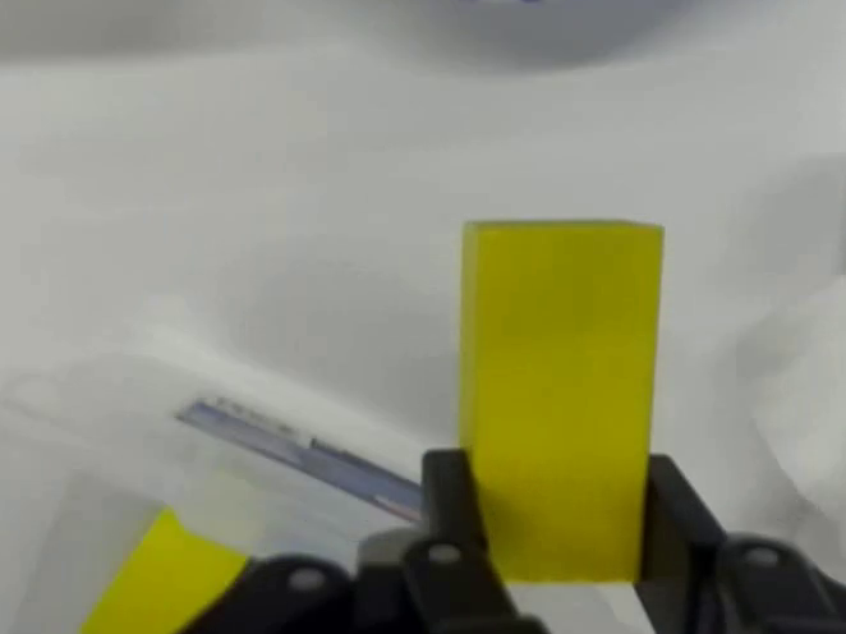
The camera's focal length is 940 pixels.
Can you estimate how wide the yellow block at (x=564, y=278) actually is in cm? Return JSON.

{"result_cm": 3.0}

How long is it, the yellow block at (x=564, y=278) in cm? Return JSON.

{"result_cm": 5.7}

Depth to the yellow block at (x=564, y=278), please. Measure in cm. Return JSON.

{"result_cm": 14.6}

